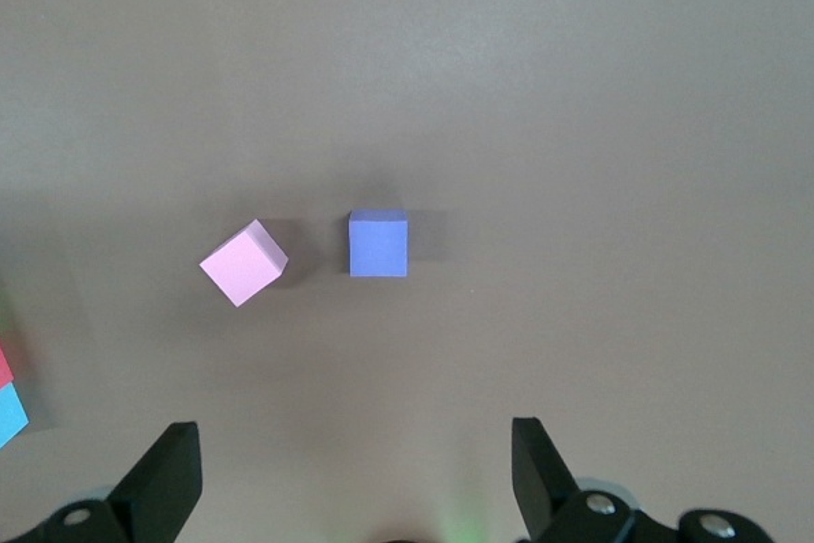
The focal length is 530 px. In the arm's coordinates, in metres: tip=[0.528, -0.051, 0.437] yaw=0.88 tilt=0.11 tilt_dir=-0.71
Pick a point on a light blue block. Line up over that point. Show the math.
Light blue block: pixel (378, 233)
Spot straight below the gripper: (378, 201)
Offset right in the image ≈ 0.000 m
Offset up in the image ≈ -0.023 m
Image right, in the arm's axes = (cos(yaw), sin(yaw)) = (cos(0.88), sin(0.88)) = (0.637, 0.771)
Image up, in the arm's axes = (-sin(yaw), cos(yaw)) = (-0.771, 0.637)
Move = offset right · image right + offset up · image up = 0.000 · (0.637, 0.771) + (-0.023) · (-0.771, 0.637) = (0.018, -0.015) m
New position = tip + move = (0.528, -0.051) + (0.018, -0.015) = (0.546, -0.066) m
Length of the move = √(0.018² + (-0.015)²) = 0.023 m
Lined up before moving (within 0.02 m)? 0.023 ≥ 0.02, so no
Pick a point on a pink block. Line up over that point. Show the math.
Pink block: pixel (249, 260)
Spot straight below the gripper: (378, 201)
Offset right in the image ≈ -0.132 m
Offset up in the image ≈ -0.049 m
Image right, in the arm's axes = (cos(yaw), sin(yaw)) = (cos(0.88), sin(0.88)) = (0.637, 0.771)
Image up, in the arm's axes = (-sin(yaw), cos(yaw)) = (-0.771, 0.637)
Move = offset right · image right + offset up · image up = -0.132 · (0.637, 0.771) + (-0.049) · (-0.771, 0.637) = (-0.046, -0.133) m
New position = tip + move = (0.528, -0.051) + (-0.046, -0.133) = (0.482, -0.184) m
Length of the move = √((-0.046)² + (-0.133)²) = 0.141 m
Lined up before moving (within 0.02 m)? 0.141 ≥ 0.02, so no
